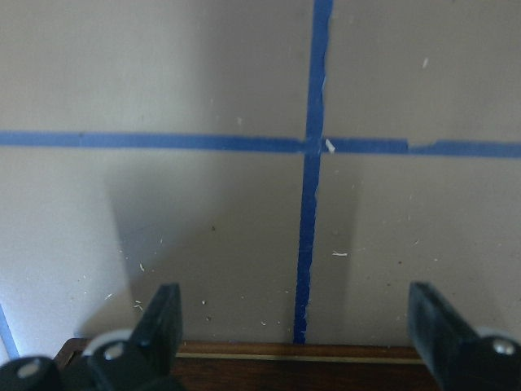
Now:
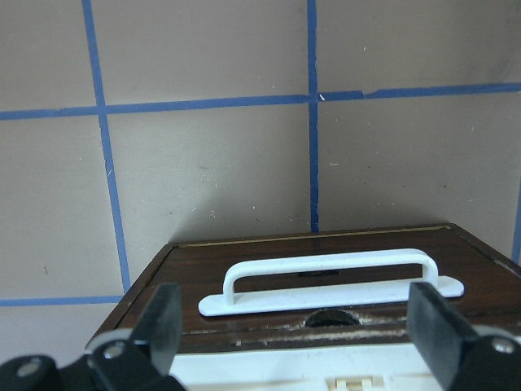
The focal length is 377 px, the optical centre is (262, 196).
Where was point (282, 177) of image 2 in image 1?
[250, 264]
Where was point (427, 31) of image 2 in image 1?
out of view
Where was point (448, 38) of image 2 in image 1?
out of view
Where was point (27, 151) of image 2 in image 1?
out of view
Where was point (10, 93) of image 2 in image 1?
out of view
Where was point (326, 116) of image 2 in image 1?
[335, 178]
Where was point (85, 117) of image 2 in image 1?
out of view
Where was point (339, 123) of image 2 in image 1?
[356, 191]
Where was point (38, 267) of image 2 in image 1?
out of view
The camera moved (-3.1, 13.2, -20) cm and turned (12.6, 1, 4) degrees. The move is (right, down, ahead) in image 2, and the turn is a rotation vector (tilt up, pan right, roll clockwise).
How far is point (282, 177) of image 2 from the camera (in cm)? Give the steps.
Same point in image 1: (250, 264)
Lens distortion: small
Without the rotation = (250, 264) rotated by (-12.6, -1, -4) degrees = (250, 356)
Disparity in y = 356 - 177 = 179 px
Pixels from centre = 356 - 196 = 160 px
Depth = (focal length * move down - pixels from centre * move ahead) / disparity = (377 * 13.2 - 160 * (-20)) / 179 = (4976.4 - (-3200)) / 179 = 8176.4 / 179 = 45.7 cm
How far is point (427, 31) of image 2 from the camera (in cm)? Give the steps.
Same point in image 1: out of view, so can't triangulate
Estimated depth ≈ 42.0 cm
